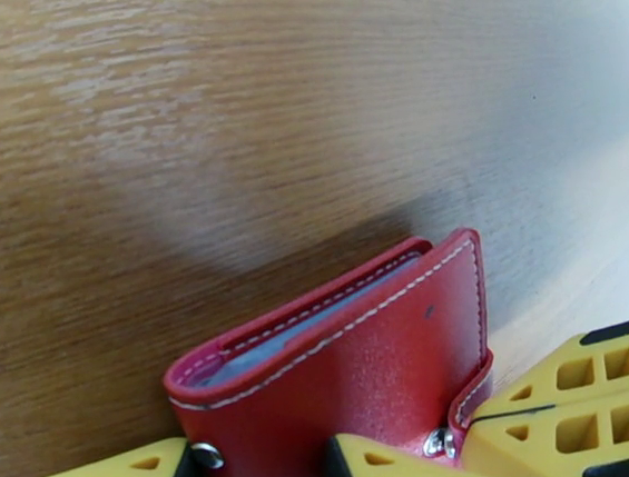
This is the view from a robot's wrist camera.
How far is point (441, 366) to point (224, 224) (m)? 0.06 meters.
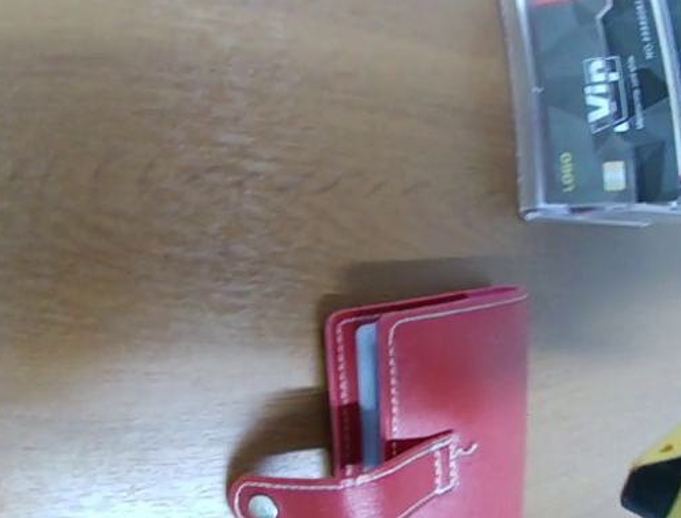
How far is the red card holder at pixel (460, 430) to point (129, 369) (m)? 0.11 meters.
